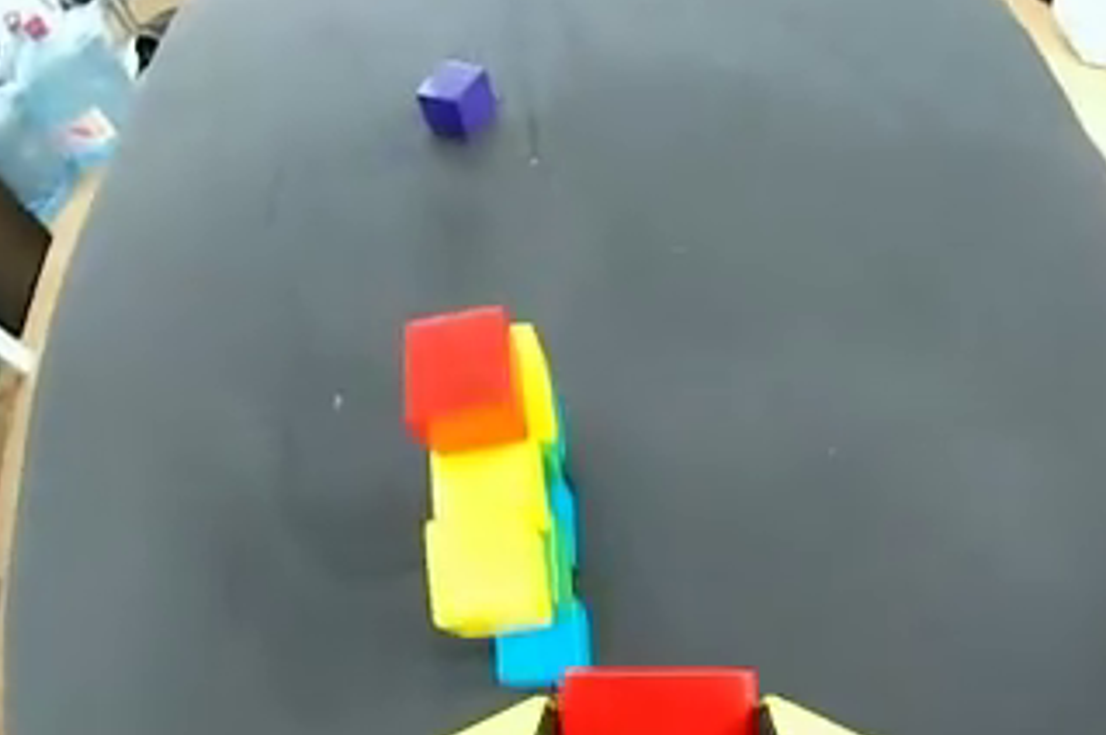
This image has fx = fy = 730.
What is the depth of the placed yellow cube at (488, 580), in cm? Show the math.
Actual size ≈ 3.4 cm
Edges: (482, 523), (494, 636)
Size in pixels = sqrt((494 - 482)^2 + (636 - 523)^2) = 114 px
Distance = focal length * actual size / size in pixels = 730 * 3.4 / 114 = 21.8 cm
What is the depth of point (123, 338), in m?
0.352
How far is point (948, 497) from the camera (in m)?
0.296
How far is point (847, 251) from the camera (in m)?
0.345
